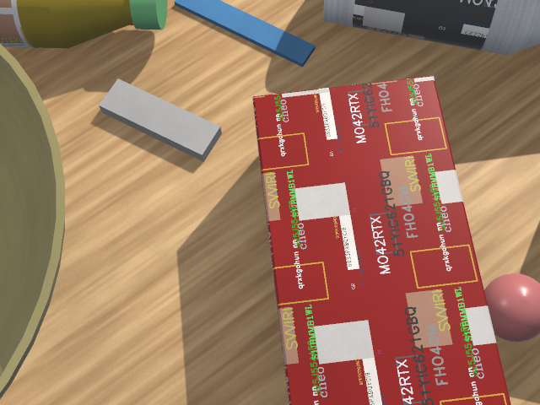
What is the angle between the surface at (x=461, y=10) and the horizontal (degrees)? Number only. 62
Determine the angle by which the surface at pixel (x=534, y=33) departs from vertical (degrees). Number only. 9
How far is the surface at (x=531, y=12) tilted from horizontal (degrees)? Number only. 58
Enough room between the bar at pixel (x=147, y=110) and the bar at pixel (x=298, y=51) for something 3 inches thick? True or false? False
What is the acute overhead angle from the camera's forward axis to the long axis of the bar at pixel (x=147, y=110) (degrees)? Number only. 57
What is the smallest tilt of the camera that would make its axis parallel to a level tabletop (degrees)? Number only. 67
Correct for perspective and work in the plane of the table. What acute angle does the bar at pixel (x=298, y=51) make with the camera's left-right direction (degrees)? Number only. 31
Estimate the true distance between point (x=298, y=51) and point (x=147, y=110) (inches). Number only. 3
